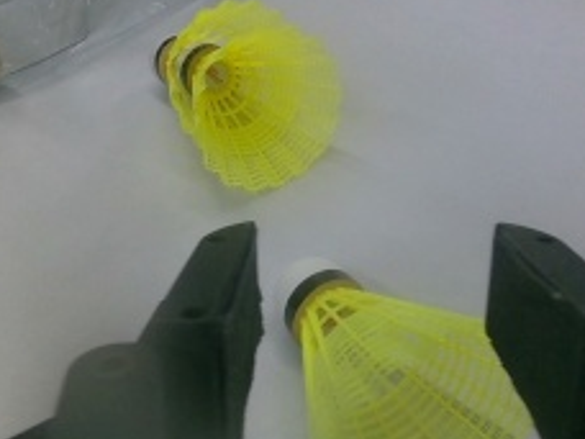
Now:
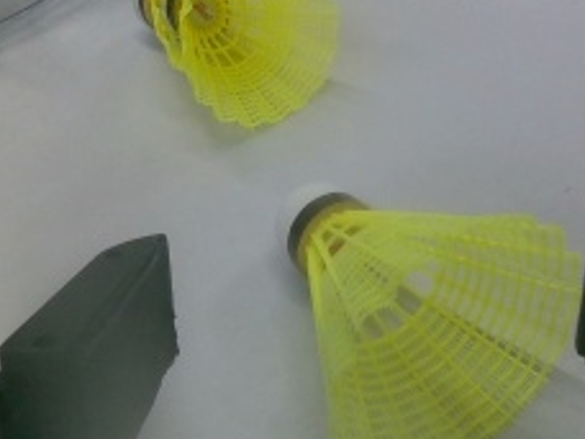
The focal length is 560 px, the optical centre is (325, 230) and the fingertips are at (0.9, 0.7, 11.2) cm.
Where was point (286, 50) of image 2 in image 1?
[290, 116]
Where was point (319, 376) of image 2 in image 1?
out of view
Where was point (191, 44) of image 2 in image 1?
[202, 107]
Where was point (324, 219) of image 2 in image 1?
[319, 295]
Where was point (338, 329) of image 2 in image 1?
[327, 399]
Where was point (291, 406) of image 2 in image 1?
out of view
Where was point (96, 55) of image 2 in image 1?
[112, 106]
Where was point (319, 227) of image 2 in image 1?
[314, 302]
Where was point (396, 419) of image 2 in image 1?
out of view
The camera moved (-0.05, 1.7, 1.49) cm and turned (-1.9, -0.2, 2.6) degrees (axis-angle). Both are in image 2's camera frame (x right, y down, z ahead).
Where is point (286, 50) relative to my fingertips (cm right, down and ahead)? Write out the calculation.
Match in image 1: (290, 116)
Lens distortion: small
With the camera's turn undone = (290, 116) rotated by (1.9, 0.2, -2.6) degrees = (286, 98)
Parallax in y = 98 - 50 = 48 px
Pixels from centre = 98 - 230 = -132 px
Depth = (focal length * move down - pixels from centre * move ahead) / parallax = (560 * 1.7 - (-132) * 1.49) / 48 = (952 - (-196.68)) / 48 = 1148.68 / 48 = 23.9 cm
Right of the camera = (x - centre x) * depth / focal length = (286 - 325) * 23.9 / 560 = -1.7 cm
Down from the camera = (y - centre y) * depth / focal length = (50 - 230) * 23.9 / 560 = -7.7 cm
Offset = (right, down, depth) - fingertips = (-1.7, -7.7, 23.9) - (0.9, 0.7, 11.2) = (-2.6, -8.4, 12.7) cm
If I closed now, would that point be between the fingertips? no
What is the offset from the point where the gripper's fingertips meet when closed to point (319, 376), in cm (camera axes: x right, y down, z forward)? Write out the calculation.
Match in image 1: out of view, so can't triangulate
Estimated depth ~ 15.0 cm
Right of the camera = (x - centre x) * depth / focal length = (319 - 325) * 15.0 / 560 = -0.2 cm
Down from the camera = (y - centre y) * depth / focal length = (376 - 230) * 15.0 / 560 = 3.9 cm
Offset = (right, down, depth) - fingertips = (-0.2, 3.9, 15.0) - (0.9, 0.7, 11.2) = (-1.1, 3.2, 3.8) cm
If I closed now, would that point be between the fingertips? no
